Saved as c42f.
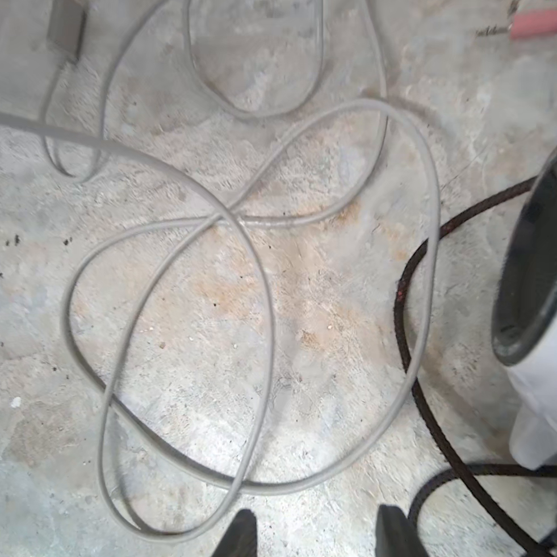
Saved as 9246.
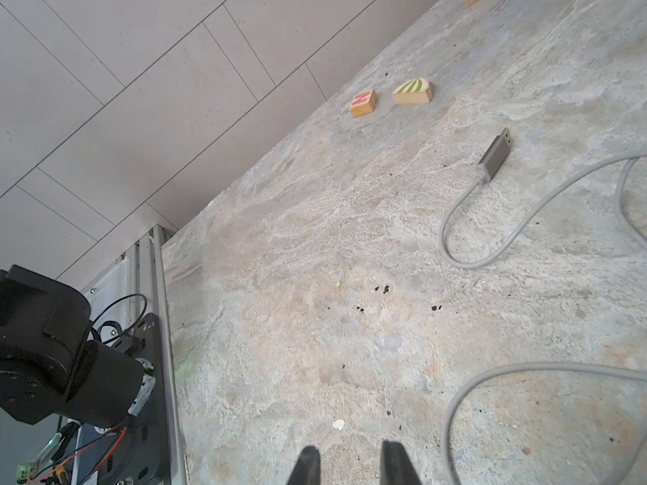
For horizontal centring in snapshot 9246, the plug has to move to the left.
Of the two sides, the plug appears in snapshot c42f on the left.
